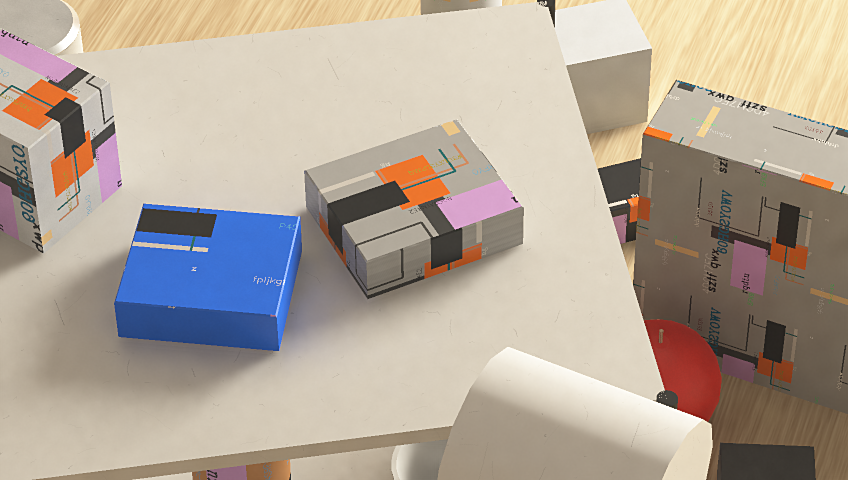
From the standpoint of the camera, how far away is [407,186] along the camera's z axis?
1.402 meters

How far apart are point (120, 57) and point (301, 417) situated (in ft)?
0.958

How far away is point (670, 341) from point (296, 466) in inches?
9.77

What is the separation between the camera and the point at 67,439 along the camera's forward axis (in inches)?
51.88

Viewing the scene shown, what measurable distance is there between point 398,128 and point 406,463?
0.245 meters

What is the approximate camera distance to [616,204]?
1.842m

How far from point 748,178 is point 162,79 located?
0.376 meters

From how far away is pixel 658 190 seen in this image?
169.2 cm

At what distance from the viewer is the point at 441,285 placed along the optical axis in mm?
1390

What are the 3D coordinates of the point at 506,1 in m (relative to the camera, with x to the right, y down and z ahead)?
(0.062, -0.180, 2.051)

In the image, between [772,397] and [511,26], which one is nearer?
[511,26]

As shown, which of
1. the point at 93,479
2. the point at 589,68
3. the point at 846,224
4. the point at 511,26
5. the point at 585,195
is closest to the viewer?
the point at 93,479

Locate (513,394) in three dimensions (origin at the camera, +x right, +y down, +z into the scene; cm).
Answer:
(3.7, 6.3, 111.2)

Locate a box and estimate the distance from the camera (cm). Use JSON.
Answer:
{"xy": [413, 208], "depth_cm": 139.1}

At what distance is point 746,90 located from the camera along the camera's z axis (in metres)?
1.976

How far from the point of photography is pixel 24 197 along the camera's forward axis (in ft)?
4.547

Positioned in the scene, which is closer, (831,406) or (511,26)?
(511,26)

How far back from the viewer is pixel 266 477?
63.90 inches
